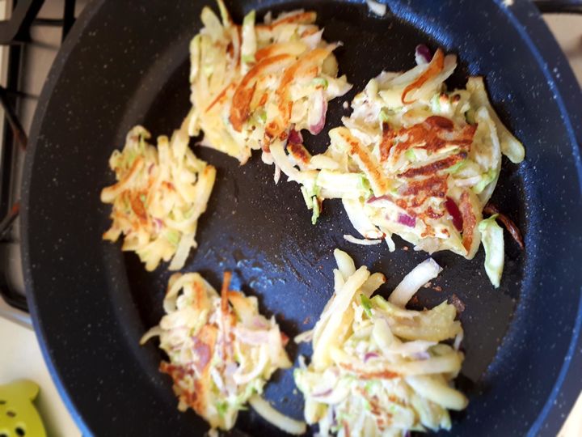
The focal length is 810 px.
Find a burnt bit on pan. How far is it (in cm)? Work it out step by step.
Position in the image: (506, 223)
Endpoints: (487, 203), (525, 248)
Apparent size = √((525 - 487)² + (248 - 203)²) = 59 px
True size ≈ 2.9 cm
Distance from the camera = focal length · true size / apparent size = 810 · 2.9 / 59 = 39.8 cm
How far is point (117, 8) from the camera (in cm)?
45.9
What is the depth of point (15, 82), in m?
0.54
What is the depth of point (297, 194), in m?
0.46
